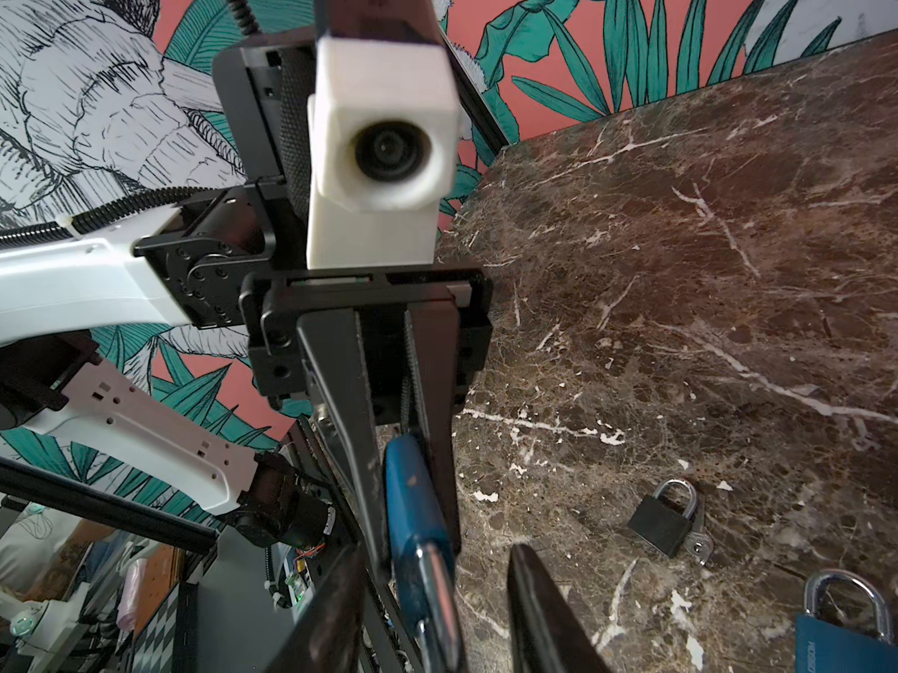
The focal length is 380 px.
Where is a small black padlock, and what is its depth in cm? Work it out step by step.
Pixel: (662, 526)
Edge pixels: (648, 542), (689, 482)
Span in pixels = √((689 - 648)² + (542 - 482)²) = 73 px
Real span ≈ 5.3 cm
Depth = focal length × real span / span in pixels = 380 × 5.3 / 73 = 27.6 cm
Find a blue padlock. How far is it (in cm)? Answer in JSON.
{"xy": [831, 648], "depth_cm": 19.1}
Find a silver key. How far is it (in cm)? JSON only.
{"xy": [696, 543], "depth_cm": 25.7}
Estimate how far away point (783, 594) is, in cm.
21.9
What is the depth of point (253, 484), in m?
0.443
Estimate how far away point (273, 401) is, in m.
0.171
